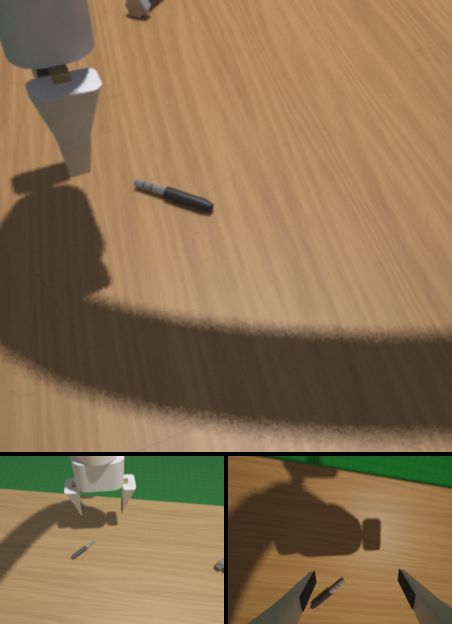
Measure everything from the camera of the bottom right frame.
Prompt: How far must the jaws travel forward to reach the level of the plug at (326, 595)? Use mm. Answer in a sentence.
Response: Measured along the approach axis, the fingertips are short of the plug at (326, 595) by 41 mm.

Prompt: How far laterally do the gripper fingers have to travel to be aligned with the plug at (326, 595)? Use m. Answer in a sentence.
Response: Seen from the wrist camera, the plug at (326, 595) is offset from the fingertips by 0.05 m left.

